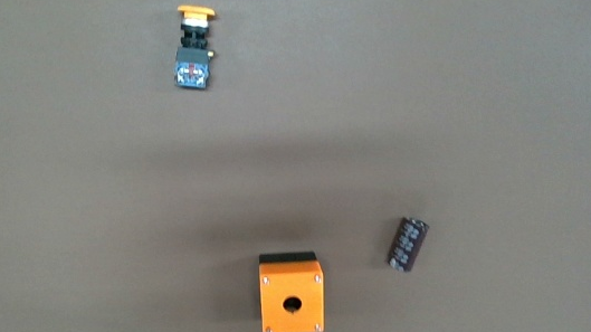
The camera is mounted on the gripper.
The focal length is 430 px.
1. Sweeping upward from the bottom border of the picture, would the orange-capped button located at (x=194, y=48) be reached before the black cylinder located at (x=408, y=245)?
No.
2. In a pixel editor, which arrow, right or left, would you hold to drag a marker placed on the orange-capped button located at (x=194, y=48) over to the black cylinder located at (x=408, y=245)?
Right.
3. Does the black cylinder located at (x=408, y=245) sit sideways between the orange-capped button located at (x=194, y=48) and the image's left edge?
No.
4. Turn the image a quarter turn counterclockwise. Which of the black cylinder located at (x=408, y=245) or the orange-capped button located at (x=194, y=48) would then be further left?
The orange-capped button.
